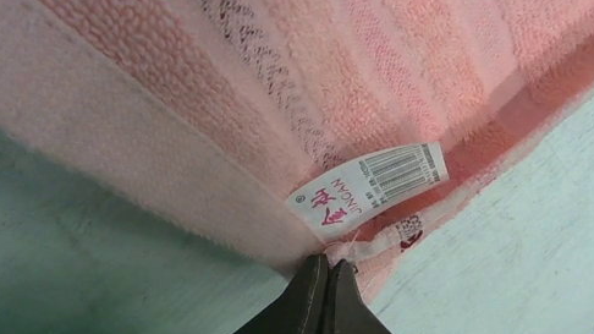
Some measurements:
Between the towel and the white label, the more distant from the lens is the white label.
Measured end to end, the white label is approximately 47 millimeters.
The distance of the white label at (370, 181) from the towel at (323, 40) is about 42 millimeters.
